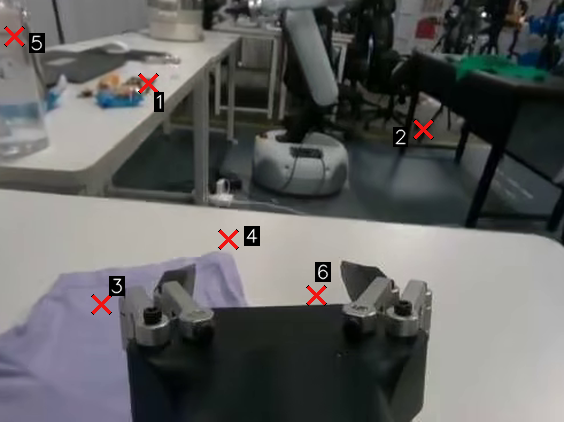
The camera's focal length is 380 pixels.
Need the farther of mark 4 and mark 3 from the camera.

Mark 4 is further away.

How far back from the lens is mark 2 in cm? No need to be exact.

It's about 342 centimeters away.

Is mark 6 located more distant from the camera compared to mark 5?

nope

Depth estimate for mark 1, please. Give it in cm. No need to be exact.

It's about 94 centimeters away.

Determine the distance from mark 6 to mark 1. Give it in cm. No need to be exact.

Close to 81 centimeters.

